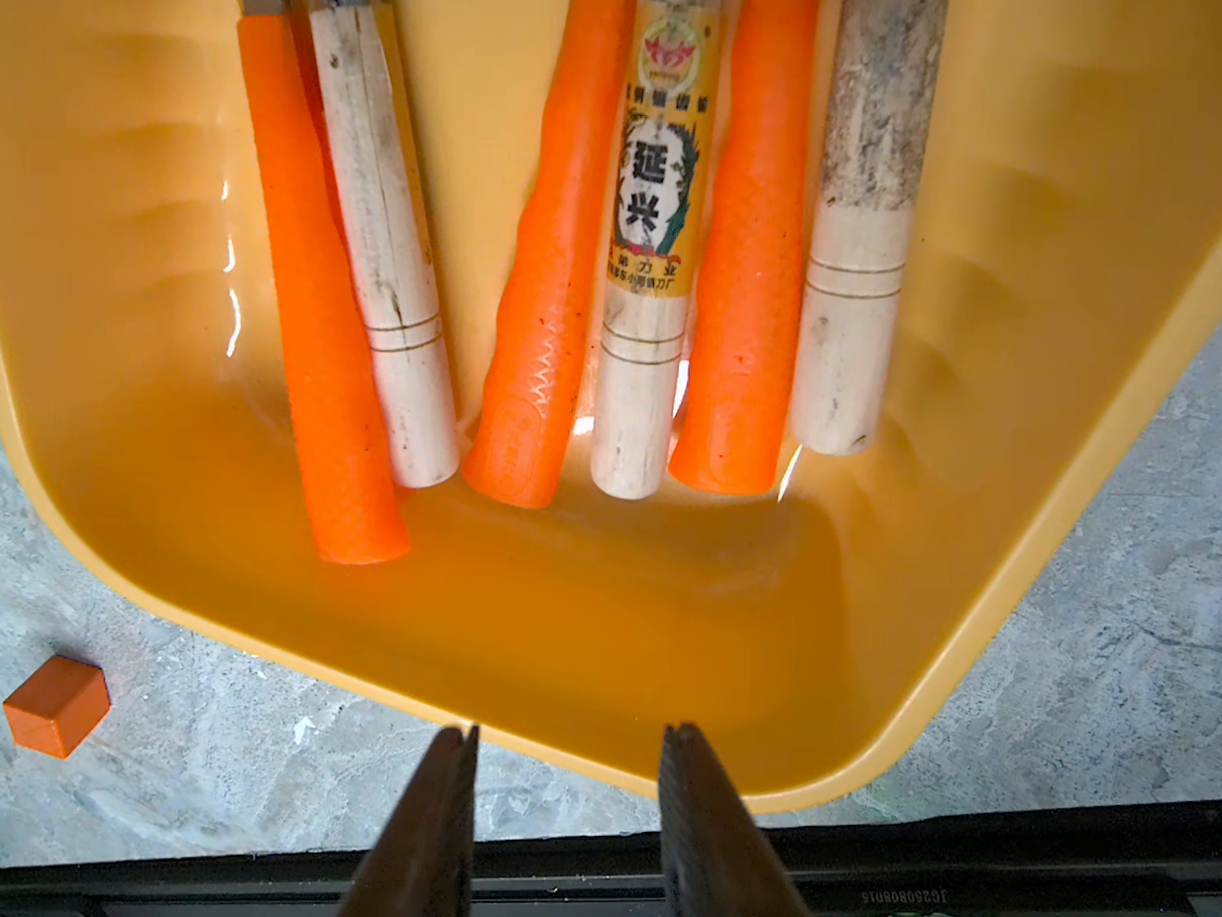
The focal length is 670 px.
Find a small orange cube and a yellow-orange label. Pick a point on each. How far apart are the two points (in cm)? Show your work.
Small orange cube: at (57, 704), depth ≈ 32.5 cm
Yellow-orange label: at (679, 19), depth ≈ 14.9 cm
Difference in the image plane ≈ 35.1 cm
Depth difference = 32.5 - 14.9 = 17.6 cm
Straight-line distance = sqrt(difference in the image plane^2 + depth difference^2) = sqrt(35.1^2 + 17.6^2) = 39.3 cm
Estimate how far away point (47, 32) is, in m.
0.156
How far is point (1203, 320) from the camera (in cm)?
11.0
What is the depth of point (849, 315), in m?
0.168
